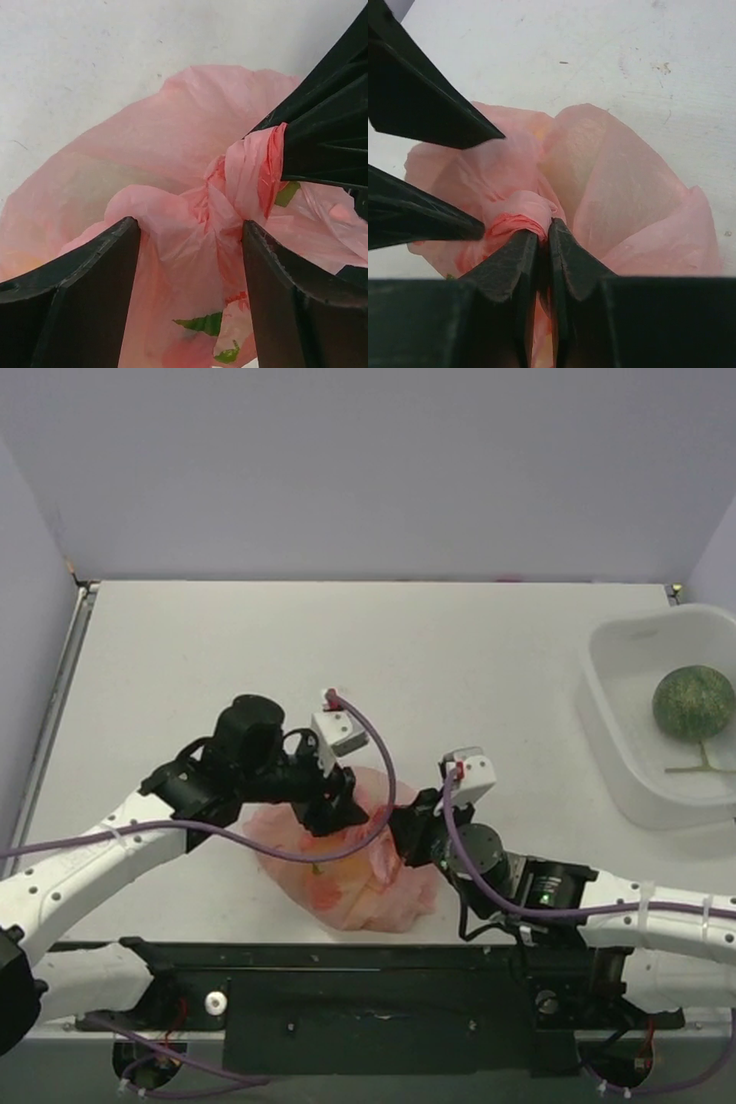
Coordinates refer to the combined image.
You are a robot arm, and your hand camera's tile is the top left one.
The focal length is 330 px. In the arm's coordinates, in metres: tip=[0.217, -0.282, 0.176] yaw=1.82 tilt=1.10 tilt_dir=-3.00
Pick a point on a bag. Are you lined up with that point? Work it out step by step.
Bag: at (199, 253)
Spot straight below the gripper: (189, 225)
Offset right in the picture ~ 0.005 m
Offset up in the picture ~ -0.013 m
Picture right, in the arm's axes = (cos(yaw), sin(yaw)) = (cos(1.82), sin(1.82)) = (-0.247, 0.969)
Picture up, in the arm's axes = (-sin(yaw), cos(yaw)) = (-0.969, -0.247)
Move = offset right * picture right + offset up * picture up = 0.005 * (-0.247, 0.969) + (-0.013) * (-0.969, -0.247) = (0.011, 0.008) m
Goal = tip + move = (0.217, -0.282) + (0.011, 0.008) = (0.228, -0.274) m
Distance to move = sqrt(0.011**2 + 0.008**2) = 0.014 m
Lined up (within 0.02 m)? 0.014 < 0.02, so yes
